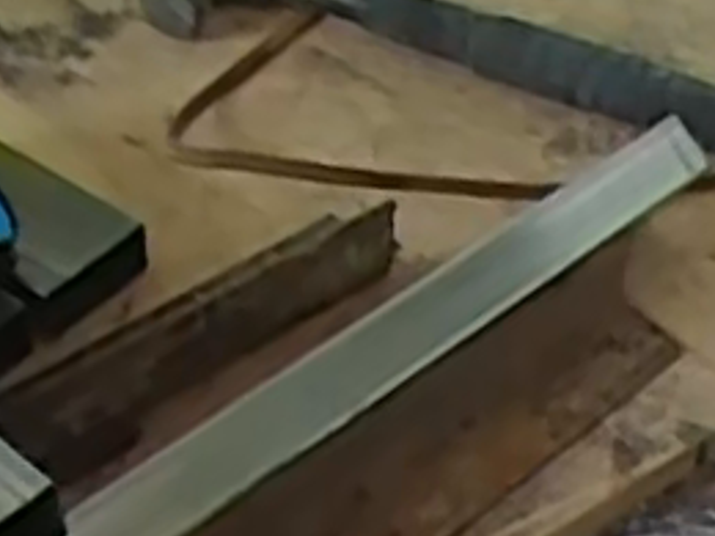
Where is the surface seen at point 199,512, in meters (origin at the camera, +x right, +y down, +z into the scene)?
(-0.047, 0.074, 0.477)

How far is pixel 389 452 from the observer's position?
0.530 metres

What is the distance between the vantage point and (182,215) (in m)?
0.638

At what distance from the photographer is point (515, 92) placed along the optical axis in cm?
70.1

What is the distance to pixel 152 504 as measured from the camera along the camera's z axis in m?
0.466

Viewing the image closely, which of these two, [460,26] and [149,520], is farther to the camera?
[460,26]

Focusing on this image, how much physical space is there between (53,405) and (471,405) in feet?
0.471

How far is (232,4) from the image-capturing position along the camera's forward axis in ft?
2.422

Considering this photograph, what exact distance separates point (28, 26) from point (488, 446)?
32.2 cm

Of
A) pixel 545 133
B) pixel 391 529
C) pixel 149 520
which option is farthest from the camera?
pixel 545 133

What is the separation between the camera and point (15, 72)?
70.9 centimetres

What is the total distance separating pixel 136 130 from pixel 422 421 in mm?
216

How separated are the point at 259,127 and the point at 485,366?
0.183 metres

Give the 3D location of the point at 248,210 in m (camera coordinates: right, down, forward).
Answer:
(-0.044, -0.024, 0.643)

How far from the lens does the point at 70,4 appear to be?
0.757m

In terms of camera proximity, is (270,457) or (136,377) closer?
(270,457)

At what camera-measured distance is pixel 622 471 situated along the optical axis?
0.547 m

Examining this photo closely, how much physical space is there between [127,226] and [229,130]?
0.089 meters

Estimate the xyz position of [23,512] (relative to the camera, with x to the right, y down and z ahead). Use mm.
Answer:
(-90, 67, 434)

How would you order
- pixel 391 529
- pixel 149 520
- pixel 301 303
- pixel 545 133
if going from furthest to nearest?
1. pixel 545 133
2. pixel 301 303
3. pixel 391 529
4. pixel 149 520

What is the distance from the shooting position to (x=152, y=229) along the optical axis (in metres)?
0.633

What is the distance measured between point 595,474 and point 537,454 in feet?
0.083
